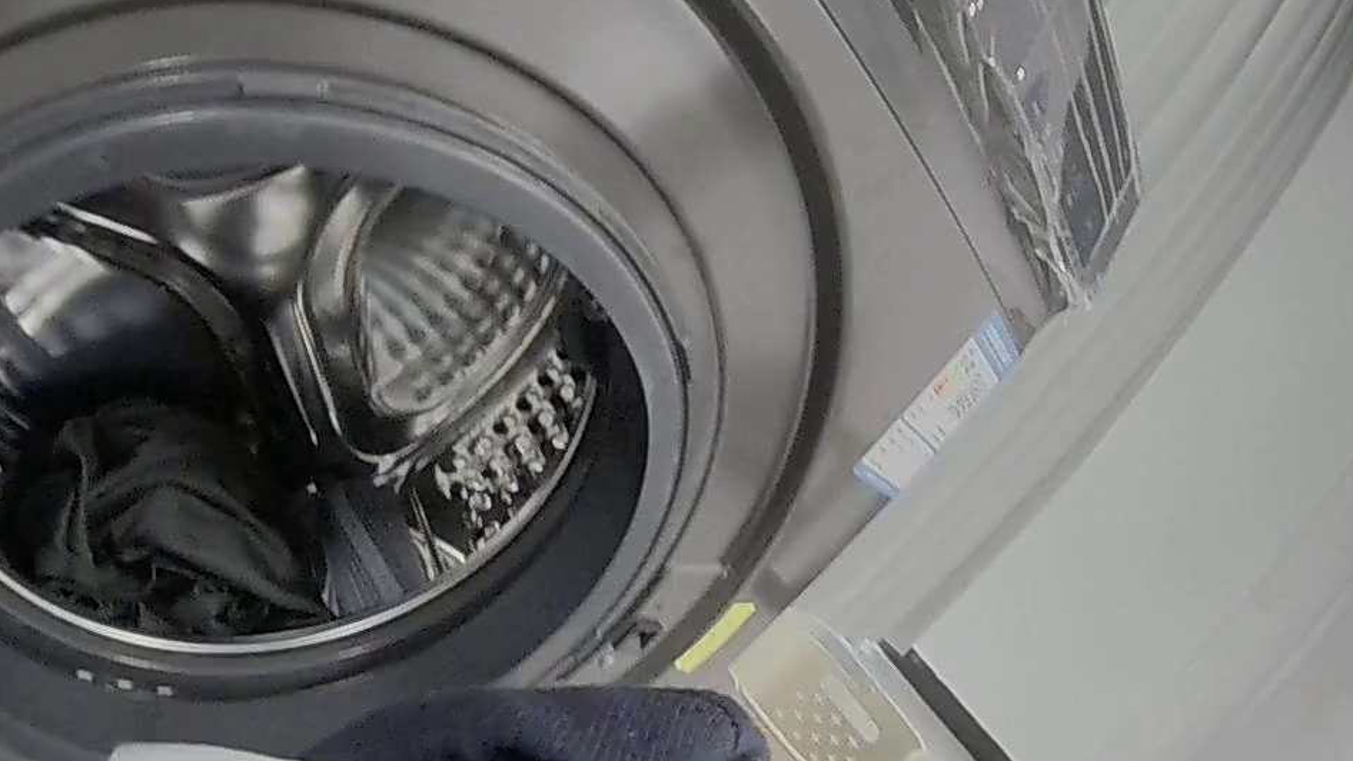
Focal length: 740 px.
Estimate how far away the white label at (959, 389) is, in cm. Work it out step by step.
Actual size: about 11.3 cm
Endpoints: (871, 487), (1010, 334)
Size in pixels = sqrt((1010 - 871)^2 + (487 - 334)^2) = 207 px
Depth = focal length * actual size / size in pixels = 740 * 11.3 / 207 = 40.4 cm
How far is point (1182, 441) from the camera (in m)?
2.090
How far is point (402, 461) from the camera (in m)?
0.596
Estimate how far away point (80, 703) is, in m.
0.257
